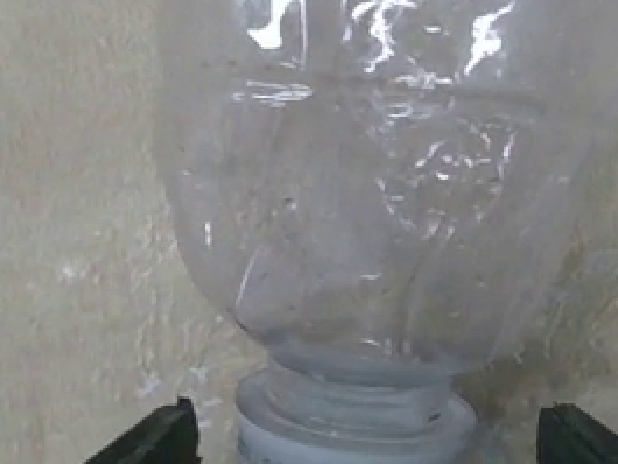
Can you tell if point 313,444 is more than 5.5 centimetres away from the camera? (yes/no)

yes

